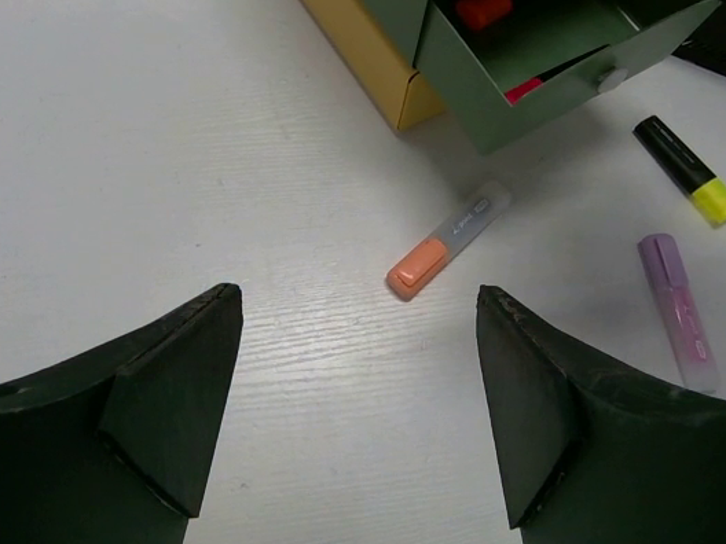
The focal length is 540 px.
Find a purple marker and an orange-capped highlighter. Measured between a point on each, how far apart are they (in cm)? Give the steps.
Purple marker: at (668, 282), depth ≈ 39.5 cm
Orange-capped highlighter: at (428, 258), depth ≈ 38.0 cm
Difference across the image ≈ 18.0 cm
Depth difference = 39.5 - 38.0 = 1.5 cm
Total distance = √(difference across the image² + depth difference²) = √(18.0² + 1.5²) = 18.1 cm
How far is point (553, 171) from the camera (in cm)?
44.0
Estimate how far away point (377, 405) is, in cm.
35.2
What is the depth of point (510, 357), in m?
0.108
